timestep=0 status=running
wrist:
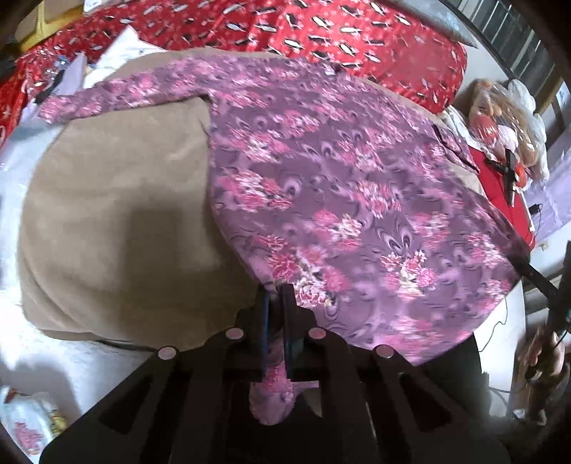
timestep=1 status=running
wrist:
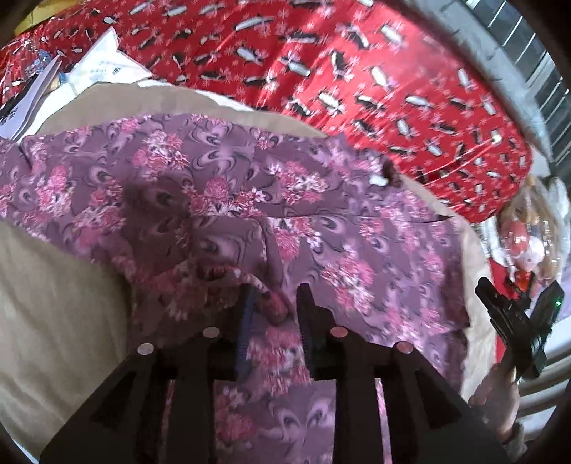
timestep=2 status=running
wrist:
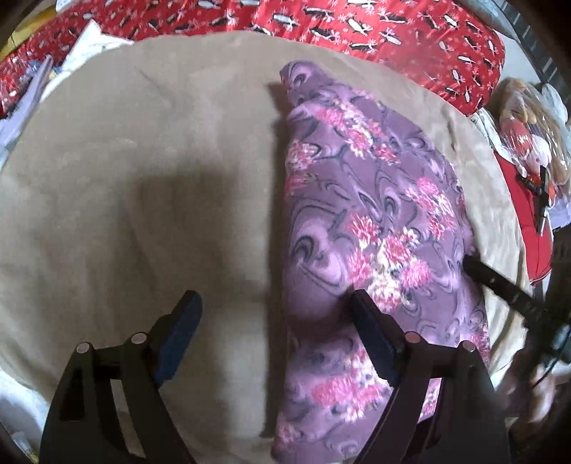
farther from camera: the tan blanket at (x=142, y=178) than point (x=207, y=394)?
yes
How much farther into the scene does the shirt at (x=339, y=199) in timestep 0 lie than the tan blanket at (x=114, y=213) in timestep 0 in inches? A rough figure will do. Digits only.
2
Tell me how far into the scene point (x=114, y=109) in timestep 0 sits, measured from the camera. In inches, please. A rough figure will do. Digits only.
9
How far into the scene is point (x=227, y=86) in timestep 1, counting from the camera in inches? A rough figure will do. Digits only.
13
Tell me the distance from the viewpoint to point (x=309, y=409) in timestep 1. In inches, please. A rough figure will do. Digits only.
5
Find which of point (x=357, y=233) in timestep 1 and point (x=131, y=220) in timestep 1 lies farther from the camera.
point (x=357, y=233) in timestep 1
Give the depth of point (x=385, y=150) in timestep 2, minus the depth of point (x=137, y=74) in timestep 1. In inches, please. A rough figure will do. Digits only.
-5
